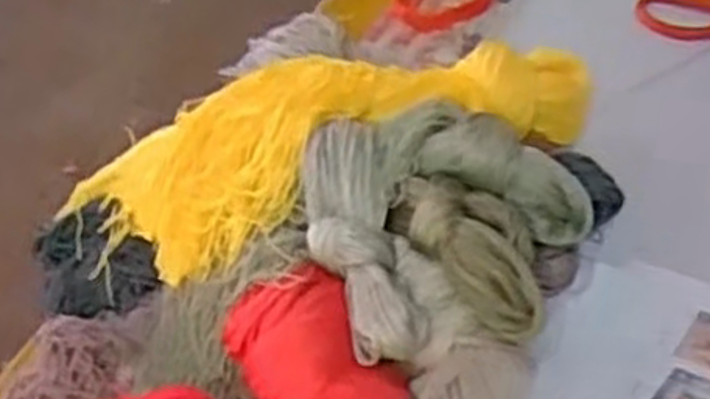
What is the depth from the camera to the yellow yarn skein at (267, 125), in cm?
81.2
